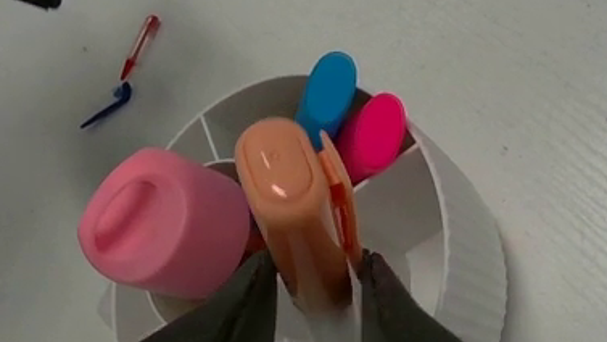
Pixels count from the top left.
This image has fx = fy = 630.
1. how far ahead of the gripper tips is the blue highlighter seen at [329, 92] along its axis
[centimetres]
7.3 centimetres
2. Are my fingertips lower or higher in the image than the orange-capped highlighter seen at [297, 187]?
lower
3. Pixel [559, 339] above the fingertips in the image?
no
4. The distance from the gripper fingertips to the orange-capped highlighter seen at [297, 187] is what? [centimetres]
4.4 centimetres
